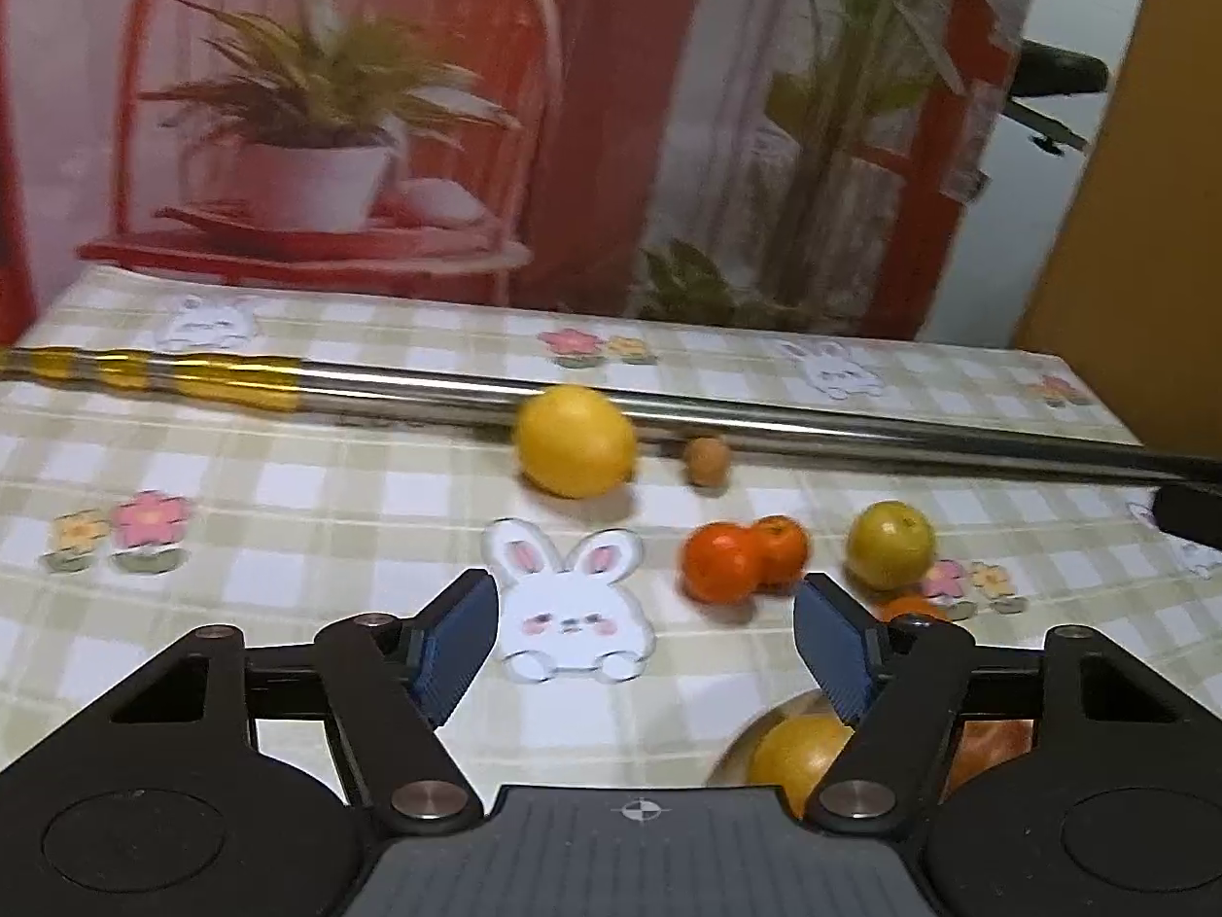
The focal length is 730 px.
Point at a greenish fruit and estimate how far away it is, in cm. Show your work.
Pixel: (890, 546)
Opposite edges: (882, 594), (901, 501)
Span in pixels = √((901 − 882)² + (594 − 501)²) = 95 px
Actual span ≈ 4.7 cm
Depth = focal length × actual span / span in pixels = 730 × 4.7 / 95 = 36.1 cm
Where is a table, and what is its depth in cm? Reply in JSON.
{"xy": [317, 493], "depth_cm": 33.0}
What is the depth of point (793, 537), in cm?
34.0
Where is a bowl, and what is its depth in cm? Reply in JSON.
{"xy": [759, 738], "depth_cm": 24.4}
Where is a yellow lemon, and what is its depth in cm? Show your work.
Pixel: (576, 440)
Opposite edges: (512, 441), (638, 441)
Span in pixels = 638 − 512 = 126 px
Actual span ≈ 6.1 cm
Depth = focal length × actual span / span in pixels = 730 × 6.1 / 126 = 35.3 cm
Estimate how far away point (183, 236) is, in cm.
57.7
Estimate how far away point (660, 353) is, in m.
0.514
